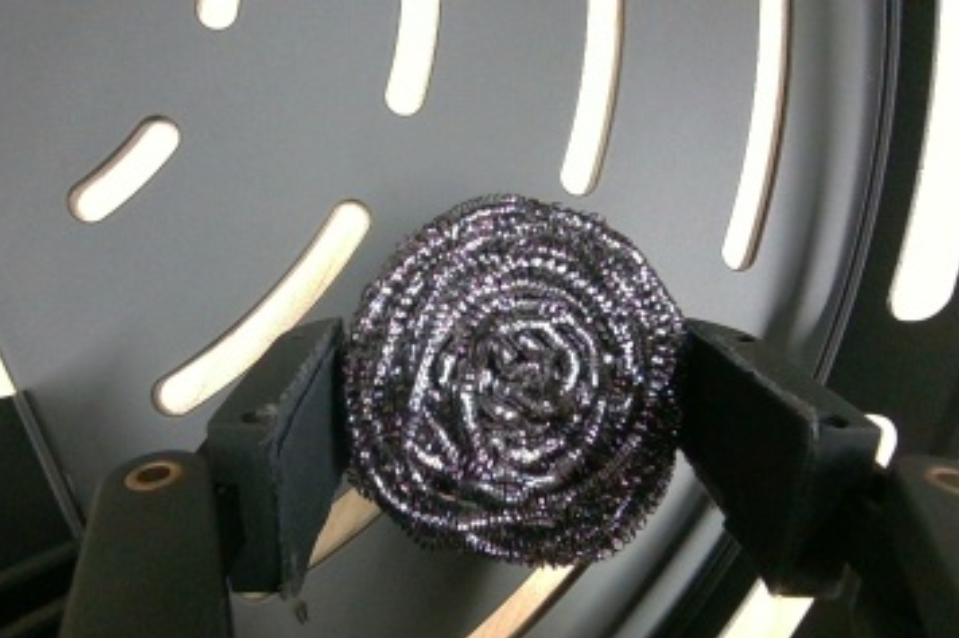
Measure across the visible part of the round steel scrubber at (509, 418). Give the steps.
True span ≈ 5.1 cm
Opposite edges: (500, 559), (524, 197)
Span in pixels = sqrt((524 - 500)^2 + (559 - 197)^2) = 363 px
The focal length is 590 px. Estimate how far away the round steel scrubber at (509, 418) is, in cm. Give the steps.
Distance = focal length * true span / span in pixels = 590 * 5.1 / 363 = 8.3 cm
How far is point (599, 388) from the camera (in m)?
0.080
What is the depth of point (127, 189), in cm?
11.6
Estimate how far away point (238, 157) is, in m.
0.119
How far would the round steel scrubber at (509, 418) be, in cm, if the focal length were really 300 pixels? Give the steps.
Distance = focal length * true span / span in pixels = 300 * 5.1 / 363 = 4.2 cm
